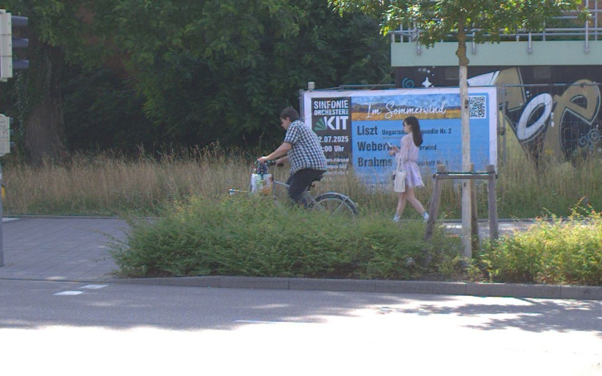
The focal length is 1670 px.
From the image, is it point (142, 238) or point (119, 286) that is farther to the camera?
point (142, 238)

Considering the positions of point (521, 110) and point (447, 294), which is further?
point (521, 110)

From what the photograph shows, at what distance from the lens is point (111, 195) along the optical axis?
28.0 meters

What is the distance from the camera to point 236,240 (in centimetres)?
1873

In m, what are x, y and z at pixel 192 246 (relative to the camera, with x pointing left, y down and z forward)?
(1.23, 0.66, 18.94)

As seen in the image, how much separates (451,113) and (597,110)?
99.9 inches

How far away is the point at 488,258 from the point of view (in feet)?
60.4

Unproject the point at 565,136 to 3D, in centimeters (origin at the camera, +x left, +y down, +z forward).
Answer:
(-444, -86, 2811)

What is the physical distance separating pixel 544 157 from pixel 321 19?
1079cm

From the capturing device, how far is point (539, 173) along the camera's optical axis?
26027 mm

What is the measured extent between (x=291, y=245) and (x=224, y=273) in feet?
2.98

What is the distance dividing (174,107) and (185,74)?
5.85 ft

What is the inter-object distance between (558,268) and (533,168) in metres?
9.08

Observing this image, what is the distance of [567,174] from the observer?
25865 millimetres

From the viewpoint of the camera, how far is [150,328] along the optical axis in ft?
46.8

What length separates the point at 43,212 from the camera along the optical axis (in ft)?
91.0

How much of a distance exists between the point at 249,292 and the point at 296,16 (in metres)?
13.9

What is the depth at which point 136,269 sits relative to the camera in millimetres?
19562

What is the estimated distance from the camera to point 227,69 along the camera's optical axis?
36810mm

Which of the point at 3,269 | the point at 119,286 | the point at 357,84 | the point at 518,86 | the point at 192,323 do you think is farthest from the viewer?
the point at 357,84

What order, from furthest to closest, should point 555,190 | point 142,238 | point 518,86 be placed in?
point 518,86 > point 555,190 > point 142,238

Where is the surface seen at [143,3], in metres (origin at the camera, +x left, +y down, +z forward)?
(2.80, -3.25, 29.74)

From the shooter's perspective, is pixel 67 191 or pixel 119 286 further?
pixel 67 191
